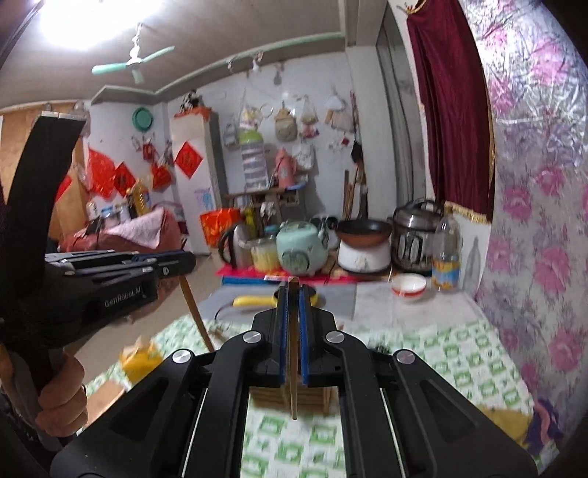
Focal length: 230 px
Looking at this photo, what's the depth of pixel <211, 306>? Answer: 0.801 m
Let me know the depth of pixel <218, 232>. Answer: 2.086 m
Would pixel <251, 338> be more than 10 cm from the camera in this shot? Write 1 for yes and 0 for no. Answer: 0
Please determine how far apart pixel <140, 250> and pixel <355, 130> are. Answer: 2.285 m
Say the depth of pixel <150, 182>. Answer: 2.502 m
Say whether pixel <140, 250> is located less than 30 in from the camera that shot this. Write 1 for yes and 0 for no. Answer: 0
